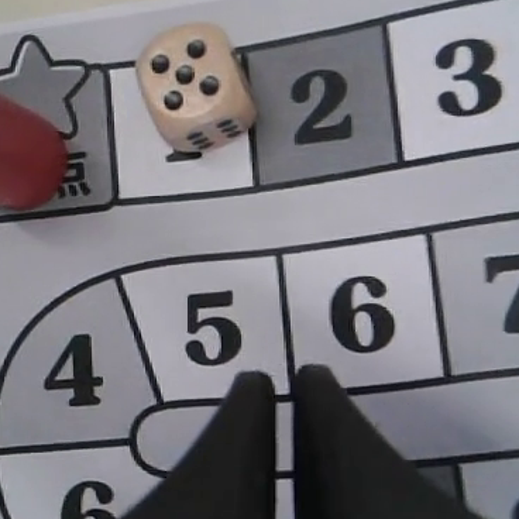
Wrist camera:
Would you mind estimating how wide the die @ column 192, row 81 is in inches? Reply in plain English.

Around 1.1 in, I'd say.

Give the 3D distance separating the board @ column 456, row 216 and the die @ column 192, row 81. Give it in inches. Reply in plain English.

About 3.5 in, straight-line.

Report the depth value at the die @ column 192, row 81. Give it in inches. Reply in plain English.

That's 7.9 in.

